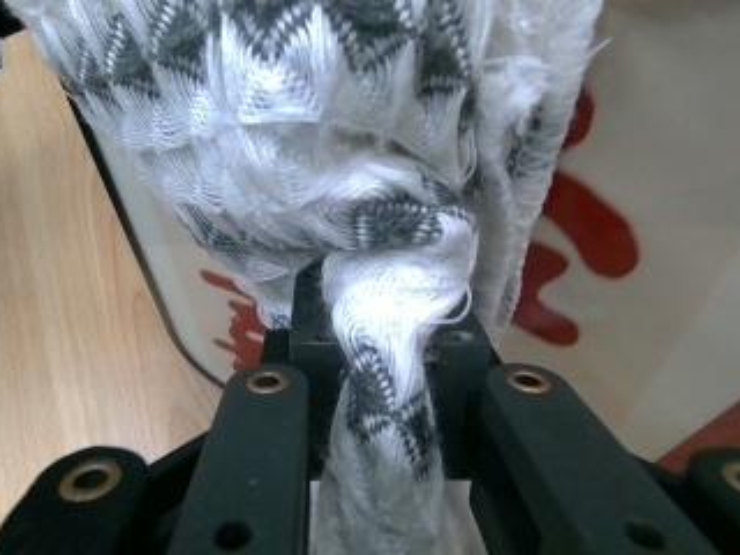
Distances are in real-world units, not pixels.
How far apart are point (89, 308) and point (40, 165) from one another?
4.27 inches

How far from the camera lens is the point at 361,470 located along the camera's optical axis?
74mm

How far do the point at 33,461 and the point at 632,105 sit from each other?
22.5 centimetres

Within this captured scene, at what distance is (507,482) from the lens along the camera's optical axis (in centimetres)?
6.7

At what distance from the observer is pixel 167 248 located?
0.131 m

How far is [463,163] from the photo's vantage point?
7.6 cm

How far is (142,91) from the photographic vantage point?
7.4 cm

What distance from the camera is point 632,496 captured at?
53 millimetres

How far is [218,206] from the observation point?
82 mm

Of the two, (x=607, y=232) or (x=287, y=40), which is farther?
(x=607, y=232)

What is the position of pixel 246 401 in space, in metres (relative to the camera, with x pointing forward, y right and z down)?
(0.066, -0.017, 0.017)

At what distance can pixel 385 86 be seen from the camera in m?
0.067

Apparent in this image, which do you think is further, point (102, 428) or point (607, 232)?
point (102, 428)

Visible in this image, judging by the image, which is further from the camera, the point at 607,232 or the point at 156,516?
the point at 607,232

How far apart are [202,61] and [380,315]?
45 mm

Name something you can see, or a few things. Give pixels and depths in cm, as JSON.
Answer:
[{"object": "cloth", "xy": [348, 139], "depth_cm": 7.3}, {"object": "board", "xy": [683, 232], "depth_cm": 8.1}]

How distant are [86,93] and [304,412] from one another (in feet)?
0.200

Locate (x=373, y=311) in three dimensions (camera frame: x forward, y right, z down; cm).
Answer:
(7.6, 0.0, 0.5)
